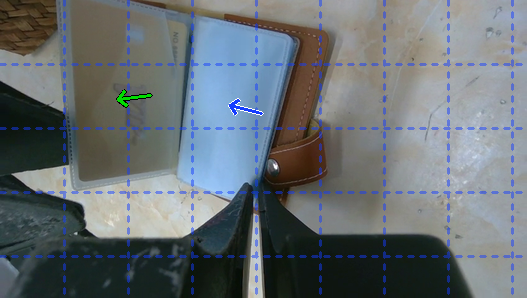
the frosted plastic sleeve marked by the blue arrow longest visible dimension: 94 millimetres
